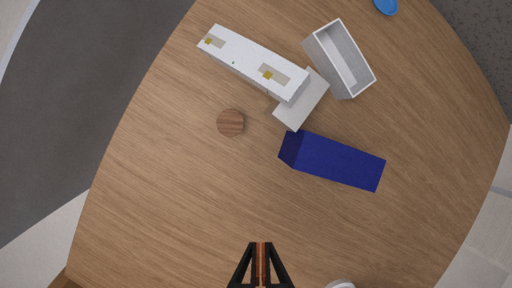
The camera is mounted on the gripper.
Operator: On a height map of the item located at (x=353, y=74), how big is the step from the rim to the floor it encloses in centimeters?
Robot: Approximately 5.9 cm
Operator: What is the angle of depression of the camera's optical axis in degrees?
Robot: Approximately 79°
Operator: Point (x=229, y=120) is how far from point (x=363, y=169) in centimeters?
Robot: Approximately 22.6 cm
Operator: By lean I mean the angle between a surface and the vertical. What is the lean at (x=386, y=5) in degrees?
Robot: Approximately 89°
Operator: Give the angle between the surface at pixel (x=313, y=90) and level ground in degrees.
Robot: Approximately 0°
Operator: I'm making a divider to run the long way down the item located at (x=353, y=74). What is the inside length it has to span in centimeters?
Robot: Approximately 11.7 cm
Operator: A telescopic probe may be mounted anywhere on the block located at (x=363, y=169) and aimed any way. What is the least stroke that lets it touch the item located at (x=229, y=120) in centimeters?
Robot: Approximately 7.6 cm
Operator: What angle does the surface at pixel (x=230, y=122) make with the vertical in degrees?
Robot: Approximately 90°
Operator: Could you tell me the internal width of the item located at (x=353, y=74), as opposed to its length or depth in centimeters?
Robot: Approximately 5.4 cm
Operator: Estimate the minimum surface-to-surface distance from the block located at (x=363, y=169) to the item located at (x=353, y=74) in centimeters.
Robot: Approximately 7.7 cm
